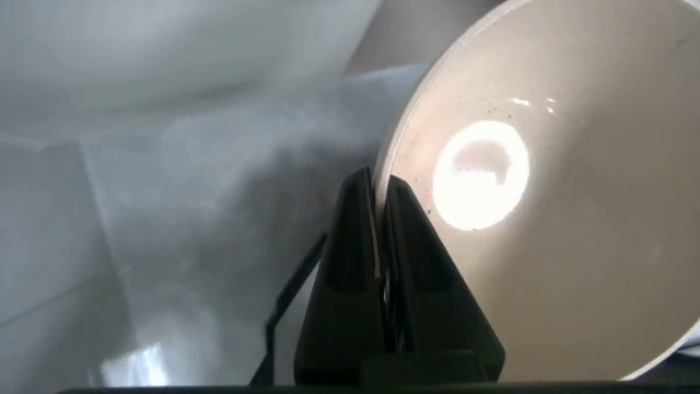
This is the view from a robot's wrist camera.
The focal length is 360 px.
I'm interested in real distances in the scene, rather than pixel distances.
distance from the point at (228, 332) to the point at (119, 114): 44 centimetres
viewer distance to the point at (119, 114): 46 centimetres
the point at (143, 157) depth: 63 centimetres
